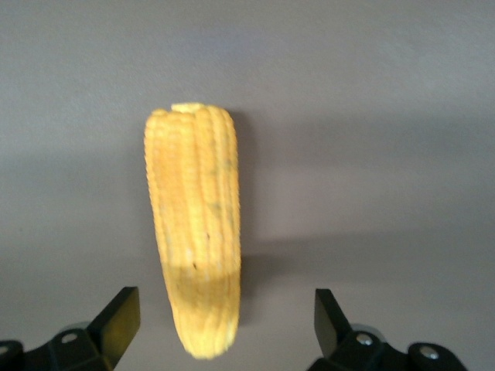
(1) How distant is the corn from the gripper fingertips? Reply in plain English.
Solution: Looks like 33 millimeters.
